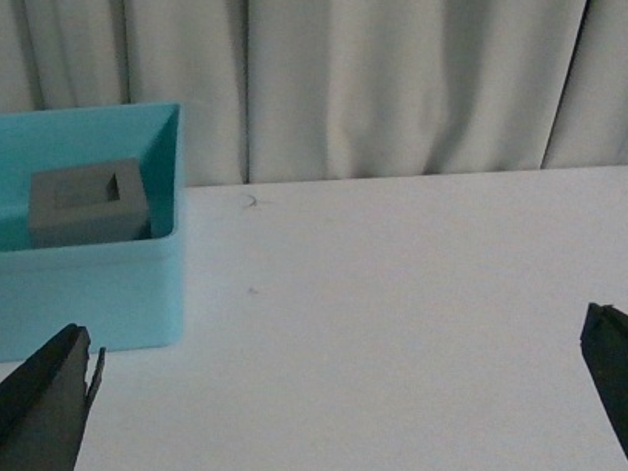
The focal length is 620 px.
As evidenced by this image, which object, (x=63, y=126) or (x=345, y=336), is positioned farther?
(x=63, y=126)

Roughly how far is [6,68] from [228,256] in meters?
0.270

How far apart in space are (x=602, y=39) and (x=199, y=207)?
1.365ft

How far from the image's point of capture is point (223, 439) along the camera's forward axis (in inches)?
15.48

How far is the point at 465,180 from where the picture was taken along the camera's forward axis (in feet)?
2.163

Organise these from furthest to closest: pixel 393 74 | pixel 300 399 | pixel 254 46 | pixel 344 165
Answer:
pixel 344 165
pixel 393 74
pixel 254 46
pixel 300 399

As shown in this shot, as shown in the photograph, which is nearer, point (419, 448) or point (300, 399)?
point (419, 448)

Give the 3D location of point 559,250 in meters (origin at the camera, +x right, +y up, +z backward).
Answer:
(0.216, -0.012, -0.564)

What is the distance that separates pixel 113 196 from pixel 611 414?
437 millimetres

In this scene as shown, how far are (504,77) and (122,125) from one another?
14.70 inches

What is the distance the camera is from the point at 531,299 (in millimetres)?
511

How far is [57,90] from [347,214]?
0.301 metres

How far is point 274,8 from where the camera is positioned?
0.527m

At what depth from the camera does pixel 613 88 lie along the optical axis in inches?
24.45

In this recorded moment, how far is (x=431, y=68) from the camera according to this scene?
60.3 centimetres

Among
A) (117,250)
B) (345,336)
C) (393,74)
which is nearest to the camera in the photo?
(117,250)

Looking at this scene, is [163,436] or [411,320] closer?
[163,436]

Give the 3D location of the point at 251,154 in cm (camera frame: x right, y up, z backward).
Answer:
(-6.5, 8.4, -63.1)

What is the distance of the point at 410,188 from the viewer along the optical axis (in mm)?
646

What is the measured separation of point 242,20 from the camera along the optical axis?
55.1 cm

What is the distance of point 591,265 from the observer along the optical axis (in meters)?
0.547

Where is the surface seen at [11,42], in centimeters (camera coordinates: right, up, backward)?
(-27.5, 17.6, -52.5)

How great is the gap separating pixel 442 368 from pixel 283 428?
0.403 feet
